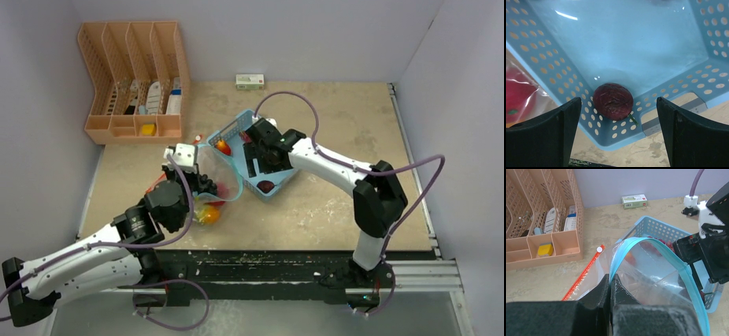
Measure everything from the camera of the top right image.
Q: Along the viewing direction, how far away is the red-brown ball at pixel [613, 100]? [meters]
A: I'd estimate 0.183 meters.
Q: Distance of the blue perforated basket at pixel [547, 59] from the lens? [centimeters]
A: It's 17.0 centimeters away.
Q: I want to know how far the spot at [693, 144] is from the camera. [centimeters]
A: It's about 7.6 centimeters away.
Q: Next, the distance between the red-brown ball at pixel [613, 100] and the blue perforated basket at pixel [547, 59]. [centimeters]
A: About 9.7 centimeters.
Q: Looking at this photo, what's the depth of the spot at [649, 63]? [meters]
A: Around 0.218 meters.
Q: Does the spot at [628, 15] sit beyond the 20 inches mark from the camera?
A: no
